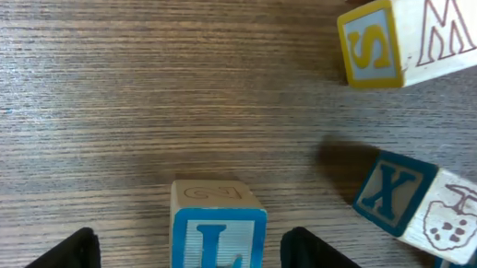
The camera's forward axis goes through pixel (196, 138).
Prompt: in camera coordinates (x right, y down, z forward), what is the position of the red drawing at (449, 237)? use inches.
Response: (3.7, 1.4, 4.3)

